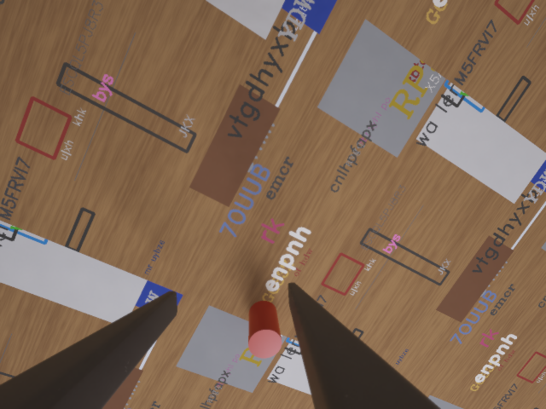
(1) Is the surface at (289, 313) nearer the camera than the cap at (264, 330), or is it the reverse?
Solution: The cap at (264, 330) is nearer.
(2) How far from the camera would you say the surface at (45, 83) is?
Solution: Maybe 11.8 centimetres.
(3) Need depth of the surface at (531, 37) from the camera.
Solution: Around 13.6 centimetres.
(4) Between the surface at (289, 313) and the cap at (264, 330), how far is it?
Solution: It's about 3.5 centimetres.
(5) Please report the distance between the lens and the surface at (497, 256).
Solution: 16.5 centimetres.
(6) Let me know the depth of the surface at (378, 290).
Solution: Close to 16.2 centimetres.
